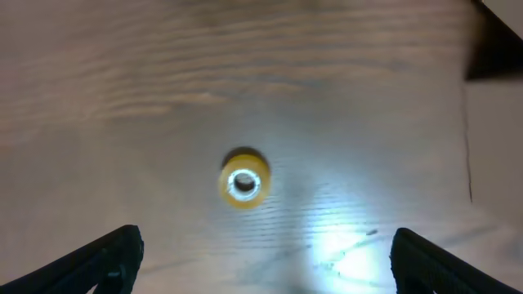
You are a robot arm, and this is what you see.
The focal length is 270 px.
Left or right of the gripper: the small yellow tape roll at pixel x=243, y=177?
left
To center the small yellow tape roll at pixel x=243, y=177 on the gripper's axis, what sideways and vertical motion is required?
left: 2.2 cm and down: 8.6 cm
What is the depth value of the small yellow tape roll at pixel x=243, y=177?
about 29.2 cm
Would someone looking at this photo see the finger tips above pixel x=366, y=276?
yes
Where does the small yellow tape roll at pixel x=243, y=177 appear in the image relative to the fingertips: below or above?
above
